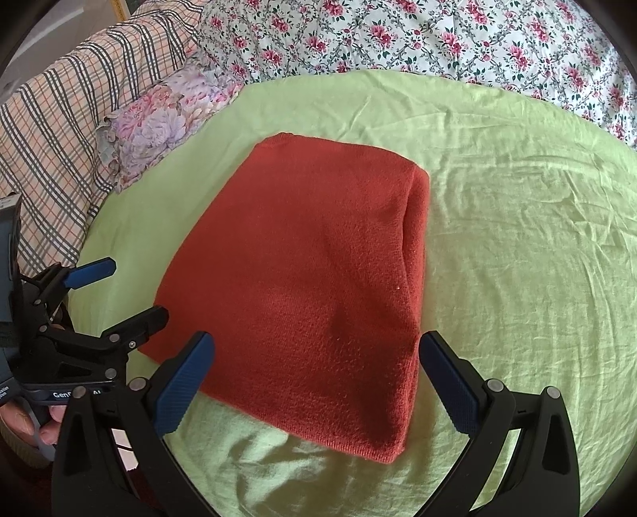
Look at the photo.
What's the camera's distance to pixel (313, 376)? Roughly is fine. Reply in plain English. That's 13 centimetres.
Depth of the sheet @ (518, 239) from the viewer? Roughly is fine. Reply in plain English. That's 18 centimetres.
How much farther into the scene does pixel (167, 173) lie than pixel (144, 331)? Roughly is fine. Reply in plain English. 33 centimetres.
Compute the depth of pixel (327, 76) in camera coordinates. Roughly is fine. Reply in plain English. Somewhere near 44 centimetres.
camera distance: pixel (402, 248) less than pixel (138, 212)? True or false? True.
